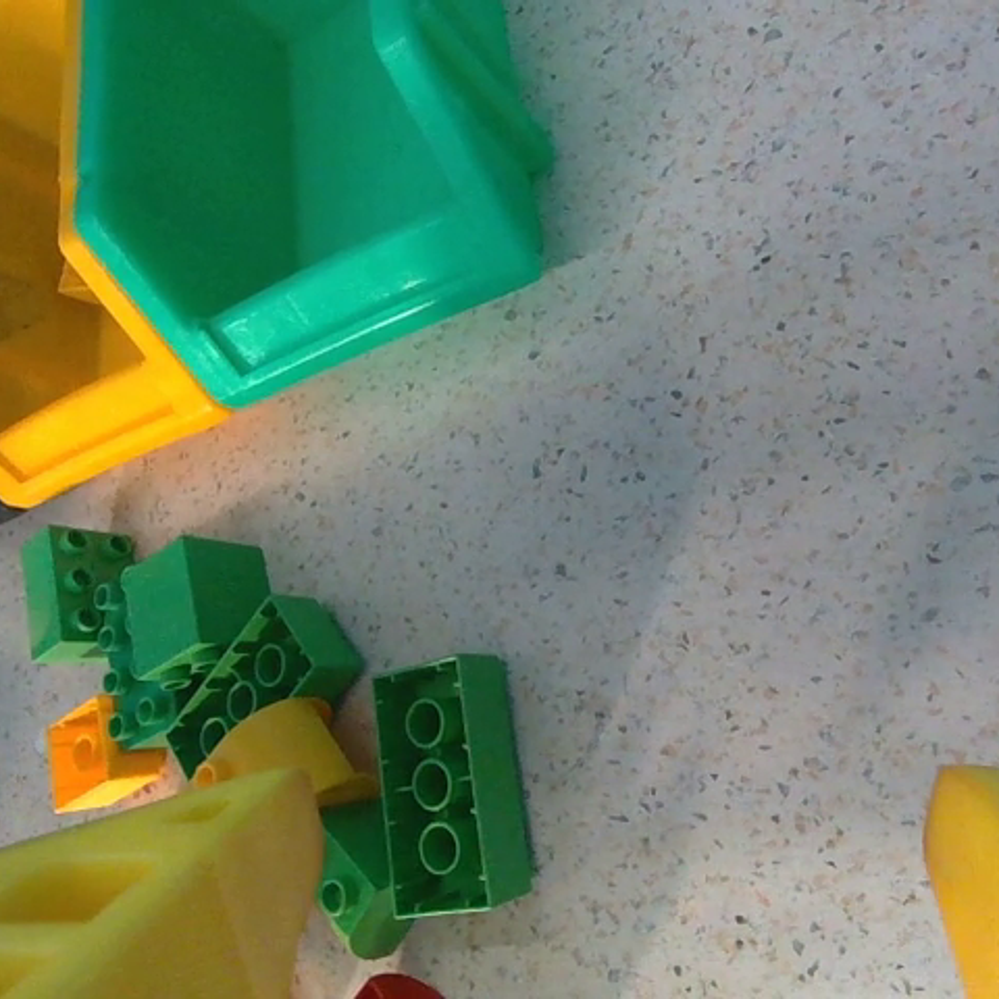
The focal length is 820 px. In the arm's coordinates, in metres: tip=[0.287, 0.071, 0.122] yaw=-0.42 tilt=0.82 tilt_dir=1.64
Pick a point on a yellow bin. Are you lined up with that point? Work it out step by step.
Yellow bin: at (26, 411)
Where the gripper would land if lowered vertically: (837, 756)
Offset right in the image ~ -0.297 m
Offset up in the image ~ 0.126 m
Image right, in the arm's axes = (cos(yaw), sin(yaw)) = (cos(-0.42), sin(-0.42)) = (0.913, -0.408)
Image up, in the arm's axes = (-sin(yaw), cos(yaw)) = (0.408, 0.913)
Move = offset right * image right + offset up * image up = -0.297 * (0.913, -0.408) + 0.126 * (0.408, 0.913) = (-0.220, 0.236) m
Goal = tip + move = (0.287, 0.071) + (-0.220, 0.236) = (0.067, 0.307) m
Distance to move = sqrt((-0.220)**2 + 0.236**2) = 0.323 m
Lined up (within 0.02 m)? 0.323 >= 0.02, so no
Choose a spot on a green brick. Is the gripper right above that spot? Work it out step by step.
Green brick: at (454, 810)
Where the gripper would land if lowered vertically: (837, 756)
Offset right in the image ~ -0.097 m
Offset up in the image ~ -0.015 m
Image right, in the arm's axes = (cos(yaw), sin(yaw)) = (cos(-0.42), sin(-0.42)) = (0.913, -0.408)
Image up, in the arm's axes = (-sin(yaw), cos(yaw)) = (0.408, 0.913)
Move = offset right * image right + offset up * image up = -0.097 * (0.913, -0.408) + (-0.015) * (0.408, 0.913) = (-0.095, 0.026) m
Goal = tip + move = (0.287, 0.071) + (-0.095, 0.026) = (0.192, 0.097) m
Distance to move = sqrt((-0.095)**2 + 0.026**2) = 0.098 m
Lined up (within 0.02 m)? 0.098 >= 0.02, so no
